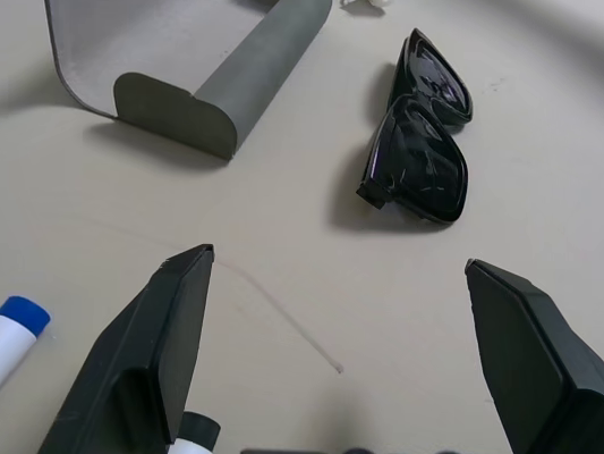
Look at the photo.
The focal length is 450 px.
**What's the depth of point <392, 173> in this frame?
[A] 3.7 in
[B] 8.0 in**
[B] 8.0 in

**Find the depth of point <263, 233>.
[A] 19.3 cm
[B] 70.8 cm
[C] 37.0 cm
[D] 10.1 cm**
[A] 19.3 cm

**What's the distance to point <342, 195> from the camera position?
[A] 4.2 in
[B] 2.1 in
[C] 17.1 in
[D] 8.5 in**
[D] 8.5 in

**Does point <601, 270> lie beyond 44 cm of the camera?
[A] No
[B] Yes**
[A] No

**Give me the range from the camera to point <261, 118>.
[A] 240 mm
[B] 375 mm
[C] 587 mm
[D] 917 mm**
[A] 240 mm

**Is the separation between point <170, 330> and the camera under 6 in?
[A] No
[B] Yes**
[B] Yes

